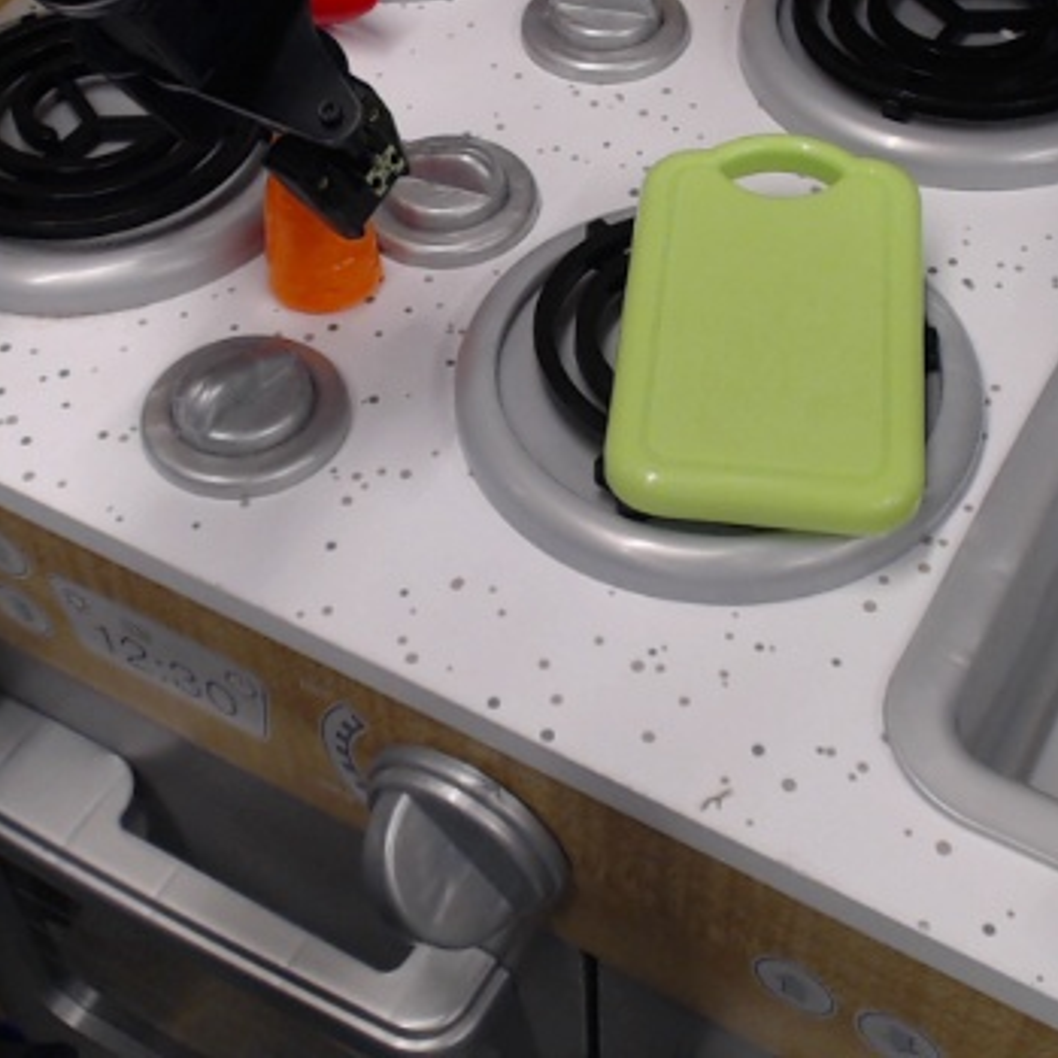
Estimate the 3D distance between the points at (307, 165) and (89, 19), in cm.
7.4
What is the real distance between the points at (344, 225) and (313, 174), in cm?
3.1
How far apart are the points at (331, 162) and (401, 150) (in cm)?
2.9
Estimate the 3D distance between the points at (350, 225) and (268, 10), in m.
0.06
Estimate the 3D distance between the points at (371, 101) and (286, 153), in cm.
2.3
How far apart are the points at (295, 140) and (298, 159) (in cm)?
0.5
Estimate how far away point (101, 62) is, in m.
0.45
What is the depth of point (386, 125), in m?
0.43
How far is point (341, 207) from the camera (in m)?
0.43
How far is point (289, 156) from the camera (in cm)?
41.9
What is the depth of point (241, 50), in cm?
41.4
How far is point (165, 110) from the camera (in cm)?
47.6
